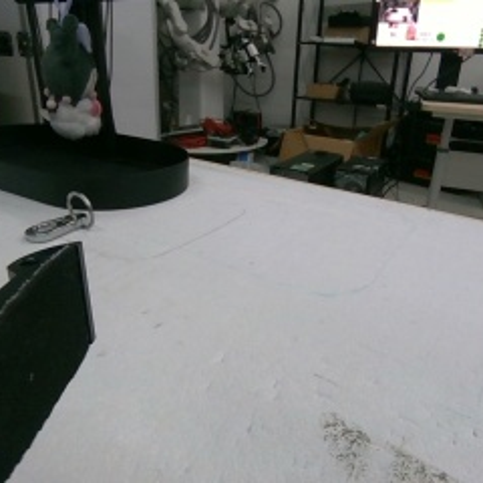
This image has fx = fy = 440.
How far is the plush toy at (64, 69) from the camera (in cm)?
44.9
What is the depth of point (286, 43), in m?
3.158
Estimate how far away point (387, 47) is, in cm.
158.3
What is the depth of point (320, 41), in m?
2.877
